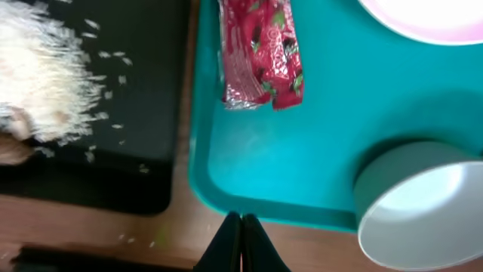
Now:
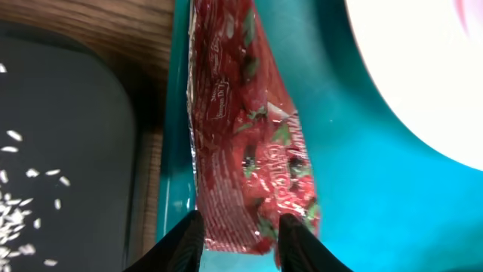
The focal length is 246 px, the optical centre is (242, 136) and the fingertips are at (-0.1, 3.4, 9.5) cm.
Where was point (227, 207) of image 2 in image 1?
[241, 69]
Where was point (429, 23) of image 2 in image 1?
out of view
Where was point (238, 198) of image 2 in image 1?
[248, 65]
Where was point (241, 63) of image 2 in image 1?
out of view
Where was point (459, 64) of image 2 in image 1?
out of view
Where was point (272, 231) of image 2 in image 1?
[271, 90]
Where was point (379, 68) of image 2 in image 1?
out of view
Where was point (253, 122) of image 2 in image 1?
[259, 4]
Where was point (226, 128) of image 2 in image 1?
[243, 6]
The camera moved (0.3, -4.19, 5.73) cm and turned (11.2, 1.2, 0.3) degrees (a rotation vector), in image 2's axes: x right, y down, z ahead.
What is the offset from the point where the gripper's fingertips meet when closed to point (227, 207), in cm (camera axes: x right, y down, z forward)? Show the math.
Same point in image 1: (241, 69)
Lens distortion: small
Corrected for the turn = (241, 69) rotated by (-11.2, -1.2, -0.3) degrees = (236, 119)
Disparity in y = 119 − 207 = -88 px
Pixels from centre = 119 − 136 = -17 px
Depth = (focal length × move down − pixels from centre × move ahead) ÷ disparity = (246 × (-4.19) − (-17) × 5.73) ÷ (-88) = (-1030.74 − (-97.41)) ÷ (-88) = -933.33 ÷ (-88) = 10.6 cm
Right of the camera = (x − centre x) × depth ÷ focal length = (227 − 242) × 10.6 ÷ 246 = -0.6 cm
Down from the camera = (y − centre y) × depth ÷ focal length = (207 − 136) × 10.6 ÷ 246 = 3.1 cm
Offset = (right, down, depth) − fingertips = (-0.6, 3.1, 10.6) − (-0.1, 3.4, 9.5) = (-0.5, -0.3, 1.1) cm
Between the fingers? maybe
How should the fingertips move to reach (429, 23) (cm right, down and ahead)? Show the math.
Same point in image 1: out of view, so can't triangulate
Estimated depth ≈ 8.7 cm
Right of the camera = (x − centre x) × depth ÷ focal length = (429 − 242) × 8.7 ÷ 246 = 6.6 cm
Down from the camera = (y − centre y) × depth ÷ focal length = (23 − 136) × 8.7 ÷ 246 = -4.0 cm
Offset = (right, down, depth) − fingertips = (6.6, -4.0, 8.7) − (-0.1, 3.4, 9.5) = (6.7, -7.4, -0.8) cm
Between the fingers? no
